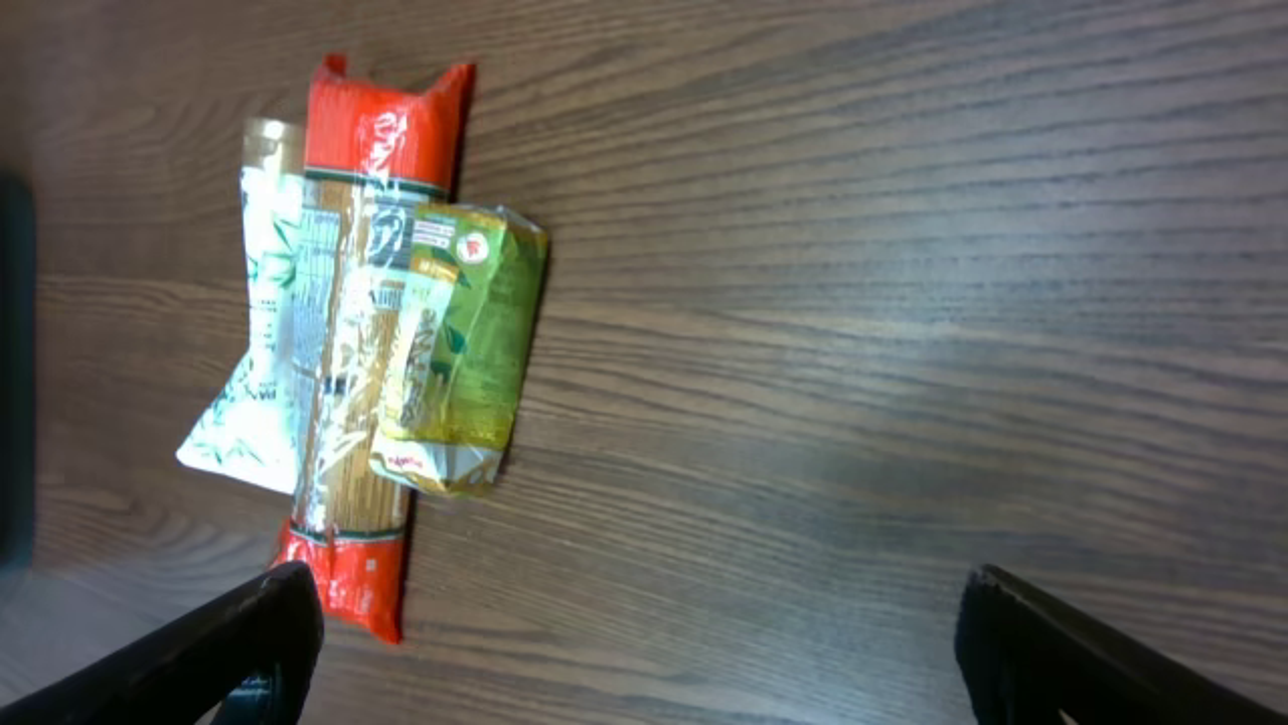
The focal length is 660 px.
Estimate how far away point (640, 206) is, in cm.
29.9
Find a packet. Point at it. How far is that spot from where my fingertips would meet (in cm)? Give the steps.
Where the fingertips would meet: pixel (636, 599), depth ≈ 9.5 cm
Packet: pixel (453, 375), depth ≈ 29.8 cm
Ahead = object depth − fingertip depth = 29.8 − 9.5 = 20.3 cm
Right of the fingertips ≈ -8.4 cm
Down from the fingertips ≈ -2.8 cm
Distance = √(ahead² + right² + down²) = √(20.3² + (-8.4)² + (-2.8)²) = 22.1 cm
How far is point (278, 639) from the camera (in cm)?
8.4
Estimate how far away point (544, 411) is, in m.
0.32
